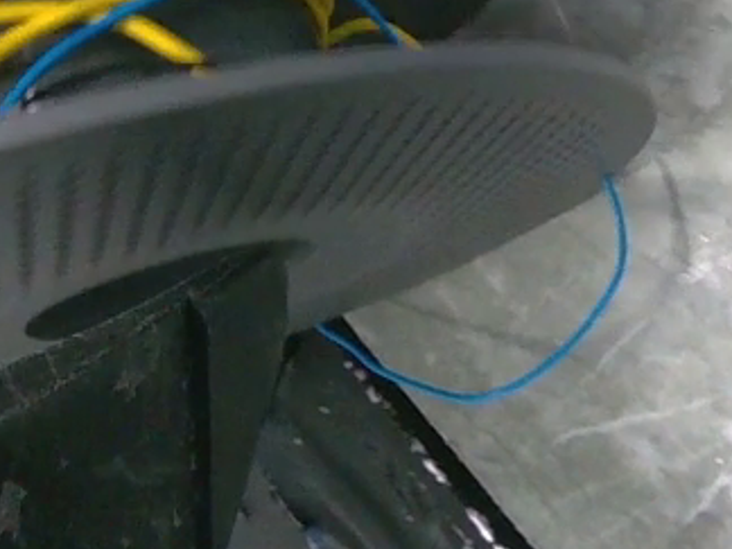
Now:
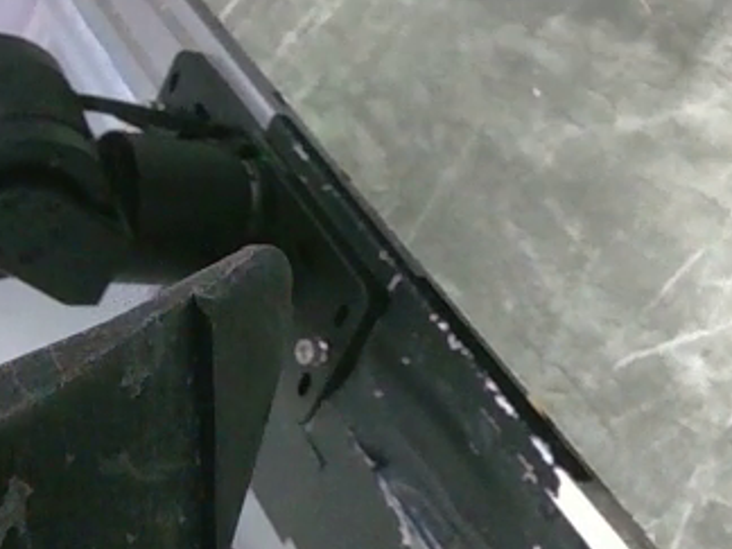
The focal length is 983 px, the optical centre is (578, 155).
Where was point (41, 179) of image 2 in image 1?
moved
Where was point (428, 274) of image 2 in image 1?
[339, 314]
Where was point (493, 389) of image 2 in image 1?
[421, 451]
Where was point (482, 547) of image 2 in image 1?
out of view
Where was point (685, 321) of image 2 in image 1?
[630, 400]
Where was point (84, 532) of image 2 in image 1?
on the gripper
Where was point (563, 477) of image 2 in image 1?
out of view
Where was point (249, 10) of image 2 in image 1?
out of view
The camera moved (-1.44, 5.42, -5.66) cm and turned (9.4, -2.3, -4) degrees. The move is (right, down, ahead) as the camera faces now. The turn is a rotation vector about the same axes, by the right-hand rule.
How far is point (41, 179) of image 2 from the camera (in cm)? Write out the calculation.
Match in image 1: it moved, so can't triangulate
Depth ≈ 32.8 cm
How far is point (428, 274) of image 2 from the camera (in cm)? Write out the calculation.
Match in image 1: (339, 314)
Lens distortion: small
Corrected for the turn = (339, 314) rotated by (-9.4, 2.3, 4) degrees = (355, 467)
Shift in y = 467 − 274 = 193 px
Pixels from centre = 467 − 155 = 312 px
Depth = (focal length × move down − pixels from centre × move ahead) / shift = (983 × 5.42 − 312 × (-5.66)) / 193 = (5327.86 − (-1765.92)) / 193 = 7093.78 / 193 = 36.8 cm
